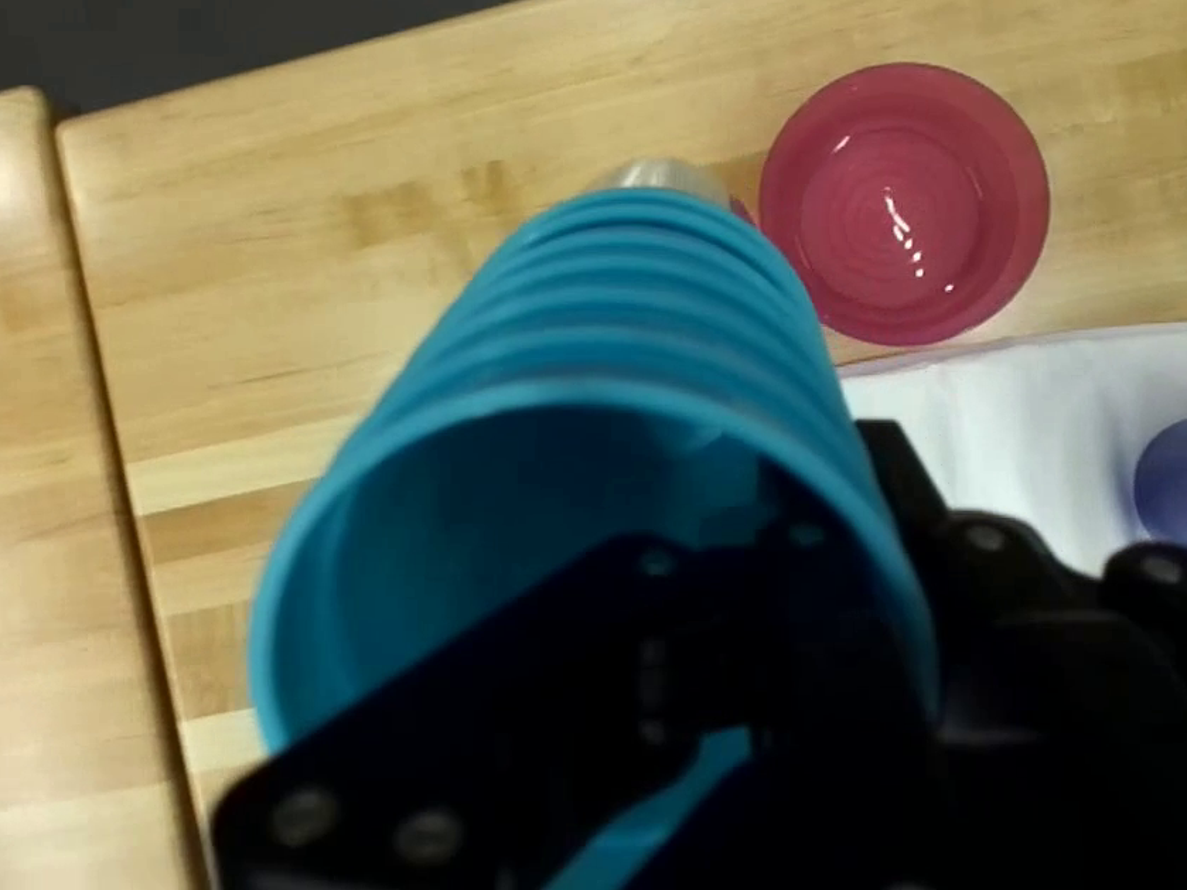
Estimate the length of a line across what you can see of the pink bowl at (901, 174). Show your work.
Physical size ≈ 12.3 cm
Edges: (833, 83), (985, 319)
Size in pixels = √((985 − 833)² + (319 − 83)²) = 281 px
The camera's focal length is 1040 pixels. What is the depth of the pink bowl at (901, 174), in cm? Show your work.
Depth = focal length × physical size / size in pixels = 1040 × 12.3 / 281 = 45.5 cm
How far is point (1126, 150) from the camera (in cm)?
47.8
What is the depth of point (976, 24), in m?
0.487
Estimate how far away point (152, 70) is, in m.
1.522
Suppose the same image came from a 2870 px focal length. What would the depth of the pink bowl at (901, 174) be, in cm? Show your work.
Depth = focal length × physical size / size in pixels = 2870 × 12.3 / 281 = 125.6 cm
